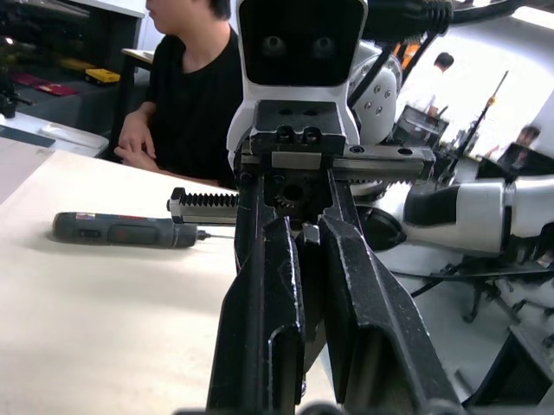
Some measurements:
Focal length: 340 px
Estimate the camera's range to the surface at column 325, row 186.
It's roughly 126 millimeters from the lens.
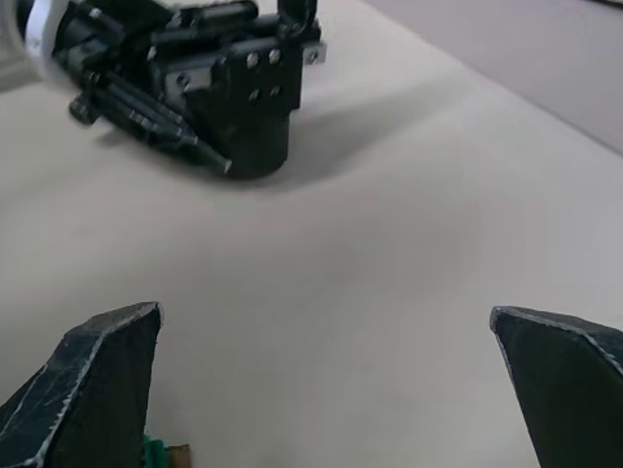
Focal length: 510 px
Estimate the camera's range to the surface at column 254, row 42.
It's roughly 221 millimeters from the lens.
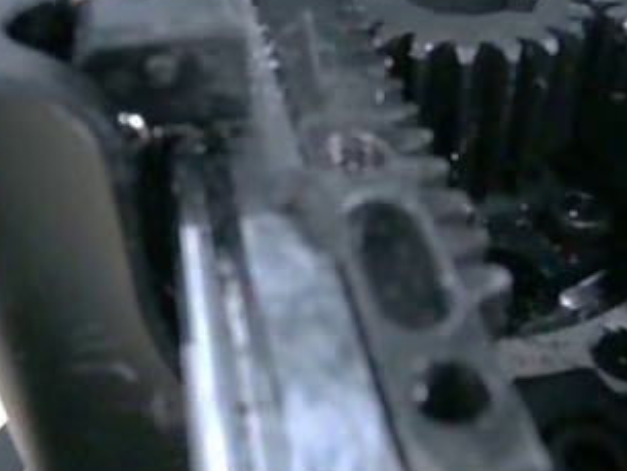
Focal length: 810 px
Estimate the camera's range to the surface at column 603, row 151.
It's roughly 61 millimeters from the lens.
